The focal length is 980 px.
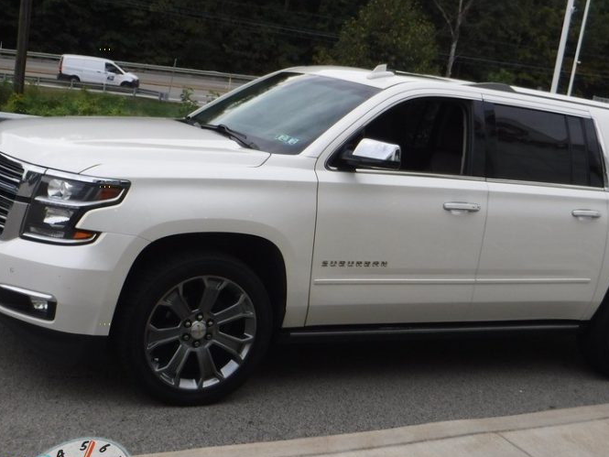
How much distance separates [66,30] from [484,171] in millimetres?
64753

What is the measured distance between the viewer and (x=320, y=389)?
19.8 feet

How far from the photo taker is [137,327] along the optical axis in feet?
16.7

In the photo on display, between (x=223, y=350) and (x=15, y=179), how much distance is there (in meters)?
1.44

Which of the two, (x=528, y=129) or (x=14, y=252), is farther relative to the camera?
(x=528, y=129)

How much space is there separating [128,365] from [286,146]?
4.94ft

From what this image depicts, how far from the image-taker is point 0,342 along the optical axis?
6.00m

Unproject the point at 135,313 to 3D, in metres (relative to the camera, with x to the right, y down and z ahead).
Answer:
(-0.86, 0.43, 5.07)

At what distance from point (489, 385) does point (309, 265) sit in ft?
6.01

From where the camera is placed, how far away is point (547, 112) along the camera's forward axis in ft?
21.1

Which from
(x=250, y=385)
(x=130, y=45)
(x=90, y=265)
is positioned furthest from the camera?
(x=130, y=45)

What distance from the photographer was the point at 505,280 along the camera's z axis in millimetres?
6202

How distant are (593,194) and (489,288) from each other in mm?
1024

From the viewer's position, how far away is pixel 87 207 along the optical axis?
16.2ft

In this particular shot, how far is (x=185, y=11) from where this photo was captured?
6975 cm

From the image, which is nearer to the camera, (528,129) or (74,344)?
(74,344)

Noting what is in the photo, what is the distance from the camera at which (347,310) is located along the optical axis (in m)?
5.74

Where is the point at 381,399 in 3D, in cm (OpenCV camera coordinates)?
(47, 105, 600)

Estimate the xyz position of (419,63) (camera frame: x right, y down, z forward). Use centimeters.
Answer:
(405, -579, 3403)

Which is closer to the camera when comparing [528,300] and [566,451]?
[566,451]

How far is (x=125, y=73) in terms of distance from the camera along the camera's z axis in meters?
50.8

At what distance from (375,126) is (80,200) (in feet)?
5.95

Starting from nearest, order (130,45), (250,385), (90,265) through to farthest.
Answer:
(90,265)
(250,385)
(130,45)
